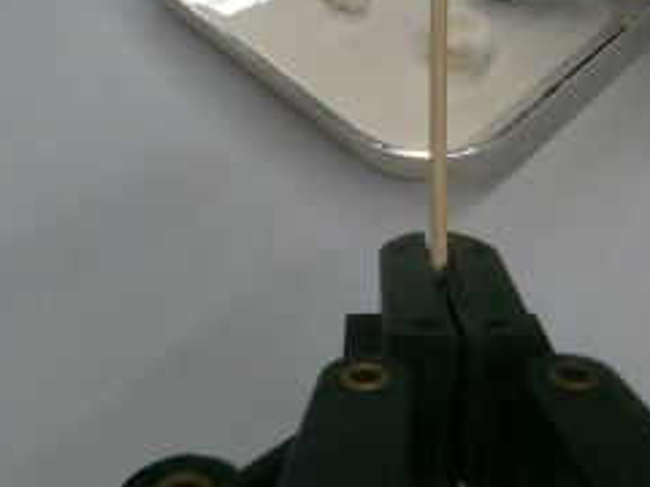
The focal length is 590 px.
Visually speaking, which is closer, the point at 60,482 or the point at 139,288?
the point at 60,482

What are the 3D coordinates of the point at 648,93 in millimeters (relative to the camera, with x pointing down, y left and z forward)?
(-53, -114, 199)

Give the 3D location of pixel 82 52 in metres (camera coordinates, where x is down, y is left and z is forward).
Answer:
(-0.063, 0.080, 0.201)

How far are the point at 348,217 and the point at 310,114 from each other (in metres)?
0.034

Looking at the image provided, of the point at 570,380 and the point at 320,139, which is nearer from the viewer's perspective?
the point at 570,380

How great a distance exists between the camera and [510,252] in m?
0.162

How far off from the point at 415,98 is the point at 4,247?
5.00 inches

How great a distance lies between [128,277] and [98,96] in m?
0.068

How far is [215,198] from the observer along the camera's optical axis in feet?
0.557

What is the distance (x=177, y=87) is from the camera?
19.3 cm

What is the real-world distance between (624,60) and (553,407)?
190 mm

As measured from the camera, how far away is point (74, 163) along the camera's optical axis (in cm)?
17.6

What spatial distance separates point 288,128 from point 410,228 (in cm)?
5.1

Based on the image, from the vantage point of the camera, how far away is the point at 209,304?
0.499ft

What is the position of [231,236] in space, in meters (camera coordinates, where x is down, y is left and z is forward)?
(-0.002, 0.025, 0.163)

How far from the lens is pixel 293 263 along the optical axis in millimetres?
159

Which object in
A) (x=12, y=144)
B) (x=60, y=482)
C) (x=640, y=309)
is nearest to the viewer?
(x=60, y=482)

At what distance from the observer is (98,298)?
15.2 centimetres

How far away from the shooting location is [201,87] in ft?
0.635

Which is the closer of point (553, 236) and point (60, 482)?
point (60, 482)

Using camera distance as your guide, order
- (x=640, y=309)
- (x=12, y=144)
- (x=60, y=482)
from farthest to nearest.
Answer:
(x=12, y=144), (x=640, y=309), (x=60, y=482)

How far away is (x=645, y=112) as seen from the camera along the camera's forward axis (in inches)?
7.64

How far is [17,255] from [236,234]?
0.056m
